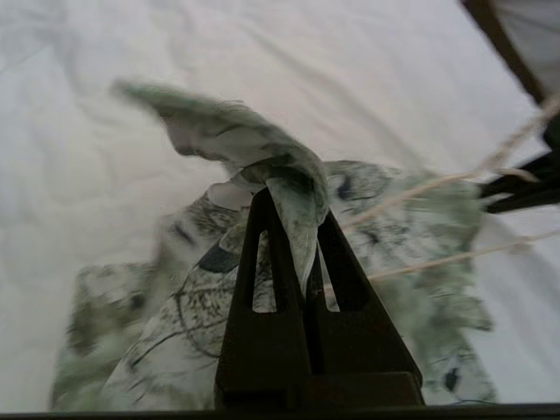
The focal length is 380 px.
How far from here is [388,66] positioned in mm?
521

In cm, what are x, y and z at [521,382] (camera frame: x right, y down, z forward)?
(24.6, 17.6, 39.8)

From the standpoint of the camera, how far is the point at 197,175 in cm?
41.6

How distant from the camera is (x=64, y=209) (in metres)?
0.37

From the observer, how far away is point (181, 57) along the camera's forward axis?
0.47 m

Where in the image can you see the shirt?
(183,326)

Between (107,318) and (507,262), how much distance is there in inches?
17.10

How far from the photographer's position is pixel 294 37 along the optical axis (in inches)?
20.00

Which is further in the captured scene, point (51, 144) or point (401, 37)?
point (401, 37)

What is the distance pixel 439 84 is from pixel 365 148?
15.3 cm

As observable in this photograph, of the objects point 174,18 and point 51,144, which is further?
point 174,18

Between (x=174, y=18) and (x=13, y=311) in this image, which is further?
(x=174, y=18)

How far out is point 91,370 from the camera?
325 mm

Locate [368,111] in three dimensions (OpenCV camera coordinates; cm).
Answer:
(11.3, -12.6, 49.7)

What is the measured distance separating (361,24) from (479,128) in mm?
212

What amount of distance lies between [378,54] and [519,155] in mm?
225

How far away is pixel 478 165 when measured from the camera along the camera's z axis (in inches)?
19.51

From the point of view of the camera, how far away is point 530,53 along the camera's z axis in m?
1.01
